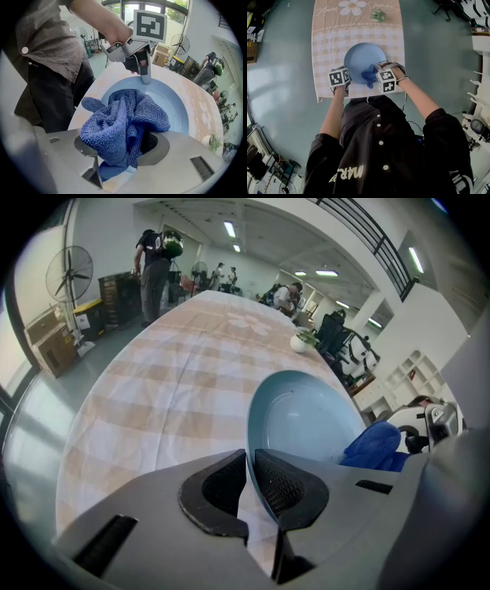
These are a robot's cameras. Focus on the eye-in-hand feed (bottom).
Estimate the distance that separates the point at <313, 449> and the point at <314, 362>. Answer in mm. Roughly is fine. Just the number. 328
Estimate the distance that separates the point at <314, 301> and the point at <201, 335>. Answer in mm. Roughly is fine. Just the number. 6023
Estimate the distance that separates the point at <211, 372> and the point at <147, 434>. Answer in mm. Roughly is fine. Just the number. 124
How much distance separates the camera from the point at <314, 301>, in mm? Roughly is fine. Just the number. 3808
What's the depth of the point at <147, 434> in this frame, in mm? Roughly is fine. Just the number. 96
Need depth of the point at <314, 362> from the camera. Answer in mm. Roughly is fine. Just the number. 367
